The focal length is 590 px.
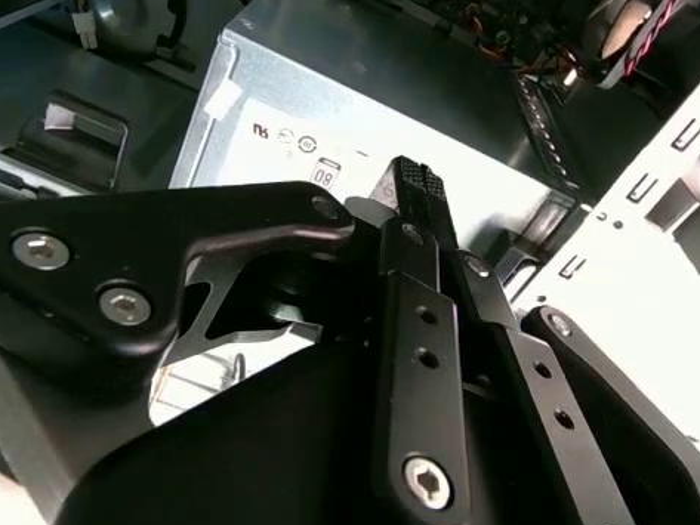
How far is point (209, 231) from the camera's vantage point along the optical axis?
9.3 centimetres

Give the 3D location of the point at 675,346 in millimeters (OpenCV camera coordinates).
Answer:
(260, 67, 458)

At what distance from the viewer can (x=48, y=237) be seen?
0.253 feet

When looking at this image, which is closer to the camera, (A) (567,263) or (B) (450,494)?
(B) (450,494)

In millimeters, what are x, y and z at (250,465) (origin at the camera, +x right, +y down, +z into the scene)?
(-11, 23, 67)

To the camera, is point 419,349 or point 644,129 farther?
point 644,129

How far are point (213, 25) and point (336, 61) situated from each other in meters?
0.154

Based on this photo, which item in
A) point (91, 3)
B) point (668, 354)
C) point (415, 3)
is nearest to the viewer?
point (415, 3)

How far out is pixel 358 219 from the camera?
0.126 m

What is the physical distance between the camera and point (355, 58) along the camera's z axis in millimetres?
220

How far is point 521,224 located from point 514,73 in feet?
0.443

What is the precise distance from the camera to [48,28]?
13.03 inches

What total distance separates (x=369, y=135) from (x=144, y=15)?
20.2cm

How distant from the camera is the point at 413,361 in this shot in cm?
8.1

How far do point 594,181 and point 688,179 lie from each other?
19.1cm

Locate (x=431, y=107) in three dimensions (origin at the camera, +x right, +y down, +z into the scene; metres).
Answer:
(0.031, -0.058, 0.215)

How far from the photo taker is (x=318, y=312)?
11.8 cm

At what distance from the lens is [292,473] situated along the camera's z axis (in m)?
0.068

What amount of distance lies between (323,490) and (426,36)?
26.6 cm

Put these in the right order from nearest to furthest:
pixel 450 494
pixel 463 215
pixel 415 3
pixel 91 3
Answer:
pixel 450 494 < pixel 463 215 < pixel 415 3 < pixel 91 3

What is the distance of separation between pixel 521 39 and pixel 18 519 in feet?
1.454

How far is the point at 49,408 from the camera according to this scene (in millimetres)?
70
